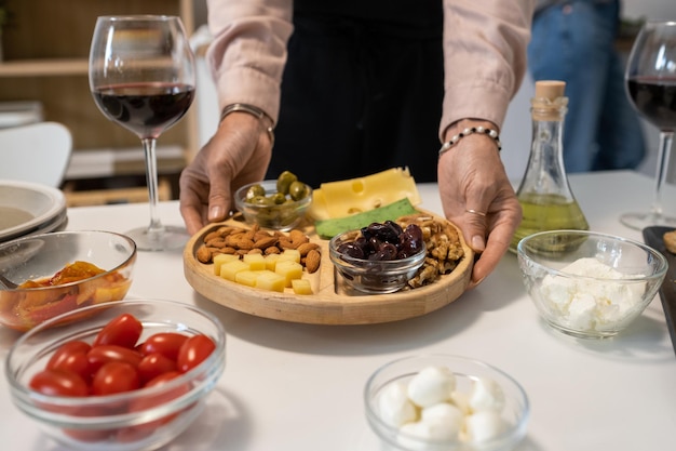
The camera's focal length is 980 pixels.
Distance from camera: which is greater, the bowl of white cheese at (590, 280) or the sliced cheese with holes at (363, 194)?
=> The sliced cheese with holes
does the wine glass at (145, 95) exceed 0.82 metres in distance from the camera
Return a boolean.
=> True
